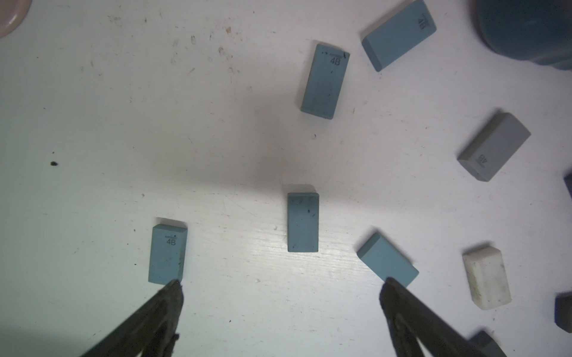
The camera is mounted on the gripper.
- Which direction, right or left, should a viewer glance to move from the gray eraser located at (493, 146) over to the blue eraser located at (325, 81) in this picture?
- left
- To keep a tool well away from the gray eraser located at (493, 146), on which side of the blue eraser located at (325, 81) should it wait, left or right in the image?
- left
